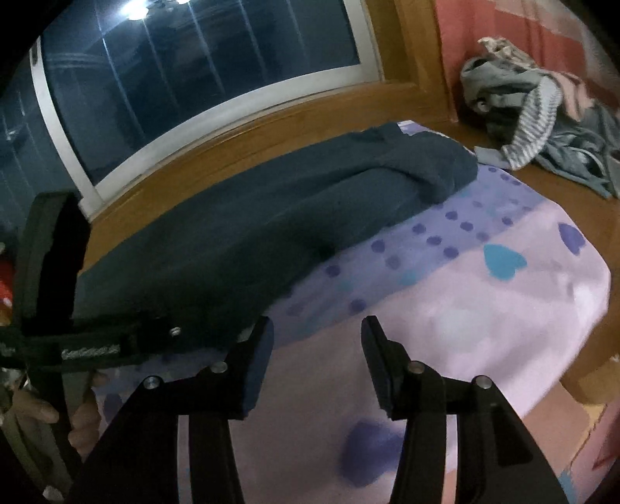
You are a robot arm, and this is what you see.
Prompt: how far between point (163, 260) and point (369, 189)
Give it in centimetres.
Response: 25.2 cm.

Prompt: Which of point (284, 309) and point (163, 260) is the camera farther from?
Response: Point (163, 260).

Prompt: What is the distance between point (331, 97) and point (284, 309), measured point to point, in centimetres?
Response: 35.5 cm.

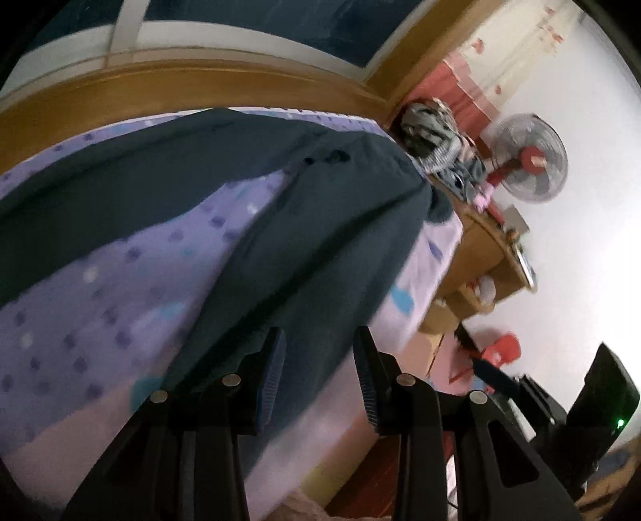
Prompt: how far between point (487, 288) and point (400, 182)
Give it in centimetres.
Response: 125.4 cm.

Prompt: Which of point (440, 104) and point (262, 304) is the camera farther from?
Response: Point (440, 104).

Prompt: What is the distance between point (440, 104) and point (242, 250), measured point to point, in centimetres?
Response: 82.8 cm.

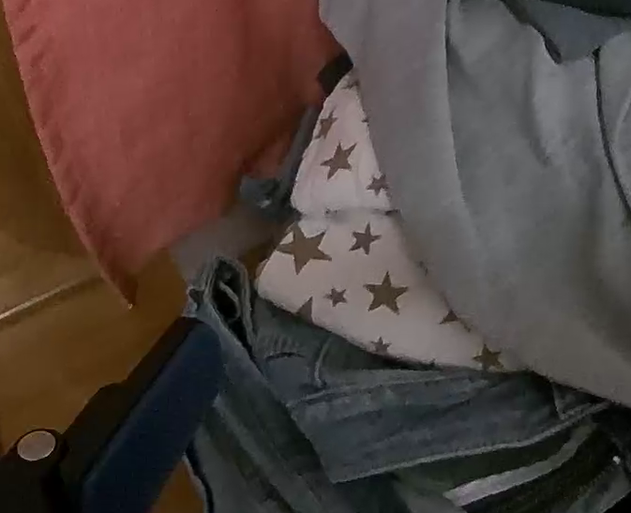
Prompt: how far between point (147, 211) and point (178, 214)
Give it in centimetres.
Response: 2.7 cm.

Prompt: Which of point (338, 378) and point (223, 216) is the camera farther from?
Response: Point (223, 216).

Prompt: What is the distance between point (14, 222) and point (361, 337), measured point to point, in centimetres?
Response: 20.5 cm.

